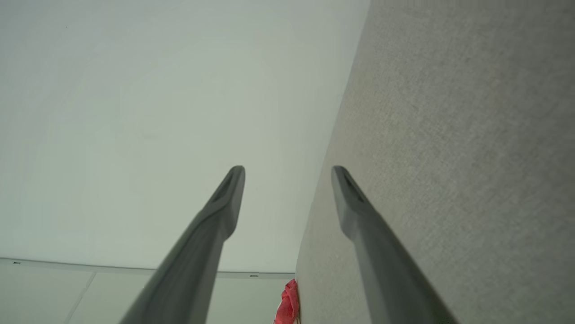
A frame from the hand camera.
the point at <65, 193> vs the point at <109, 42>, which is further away point at <65, 193>
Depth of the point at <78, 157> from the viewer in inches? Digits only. 26.2
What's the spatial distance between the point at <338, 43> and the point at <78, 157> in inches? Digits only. 33.0
